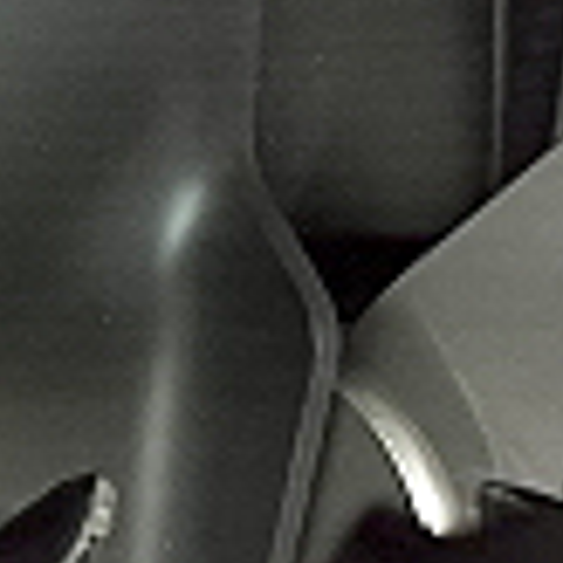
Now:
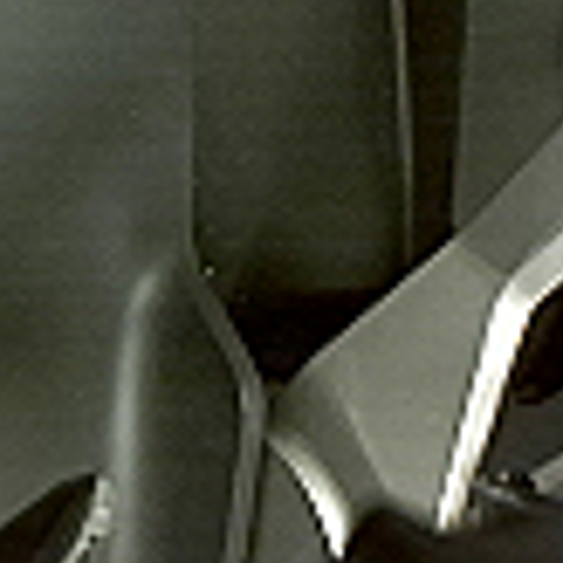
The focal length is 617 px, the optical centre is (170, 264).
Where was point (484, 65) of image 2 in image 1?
out of view
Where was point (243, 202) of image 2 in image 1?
[310, 112]
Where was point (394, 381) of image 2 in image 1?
[518, 320]
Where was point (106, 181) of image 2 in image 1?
[151, 51]
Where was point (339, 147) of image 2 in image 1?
[425, 57]
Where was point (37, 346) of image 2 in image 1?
[56, 257]
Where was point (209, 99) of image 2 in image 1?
out of view
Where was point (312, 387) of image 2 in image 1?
[401, 328]
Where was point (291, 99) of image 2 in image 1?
out of view
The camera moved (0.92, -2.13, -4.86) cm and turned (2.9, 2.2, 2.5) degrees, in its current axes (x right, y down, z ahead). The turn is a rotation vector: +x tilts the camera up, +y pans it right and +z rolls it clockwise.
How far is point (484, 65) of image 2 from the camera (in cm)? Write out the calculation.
In image 1: out of view, so can't triangulate
Estimated depth ≈ 35.7 cm
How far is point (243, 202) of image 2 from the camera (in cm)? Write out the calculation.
In image 1: (310, 112)
Lens distortion: small
Corrected for the turn = (310, 112) rotated by (-2.9, -2.2, -2.5) degrees = (278, 140)
Shift in y = 140 - 202 = -62 px
Pixels from centre = 140 - 264 = -124 px
Depth = (focal length * move down - pixels from centre * move ahead) / shift = (617 * (-2.13) - (-124) * (-4.86)) / (-62) = (-1314.21 - 602.64) / (-62) = -1916.85 / (-62) = 30.9 cm
